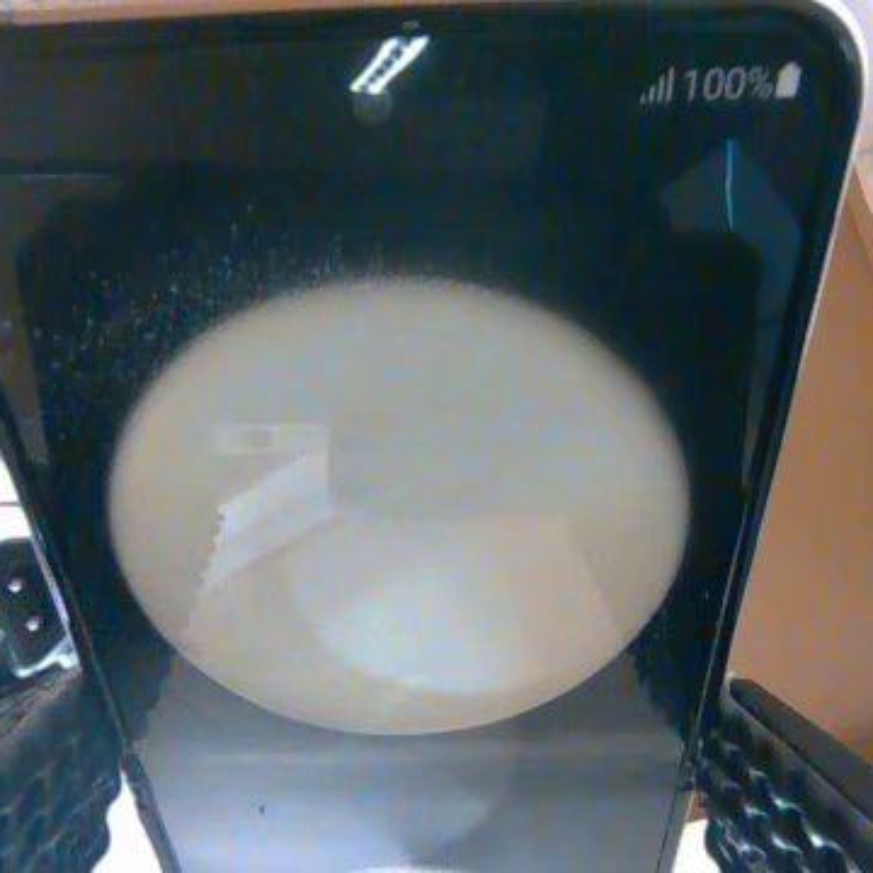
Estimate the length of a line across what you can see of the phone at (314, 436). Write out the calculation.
Physical span ≈ 7.1 cm
Edge pixels: (0, 439), (779, 434)
Span in pixels = √((779 - 0)² + (439 - 434)²) = 779 px
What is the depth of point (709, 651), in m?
0.084
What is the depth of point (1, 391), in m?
0.070
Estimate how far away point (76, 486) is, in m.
0.074
